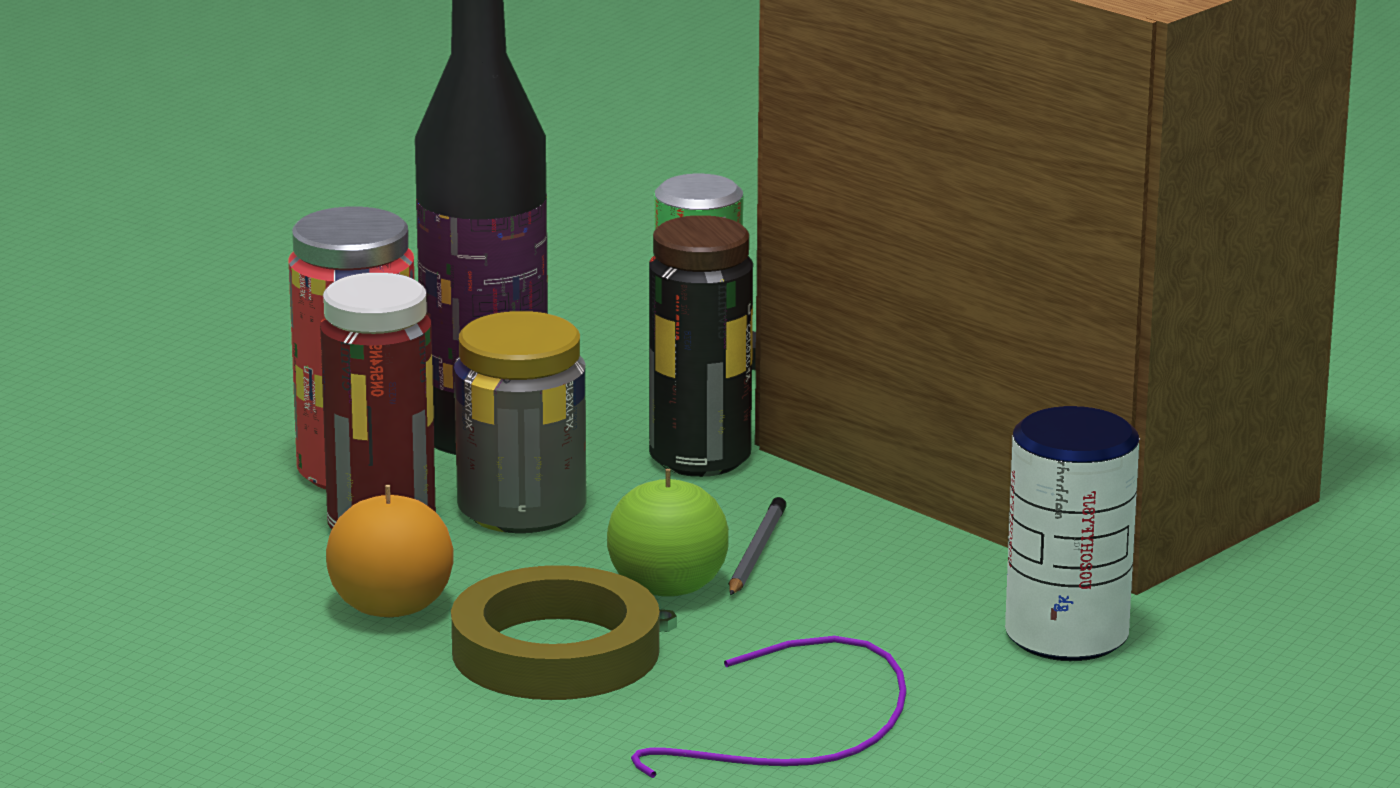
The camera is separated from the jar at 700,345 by 7.4 ft.
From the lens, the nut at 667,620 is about 7.0 ft away.
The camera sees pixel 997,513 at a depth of 7.3 ft.
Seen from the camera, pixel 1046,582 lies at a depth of 6.8 ft.
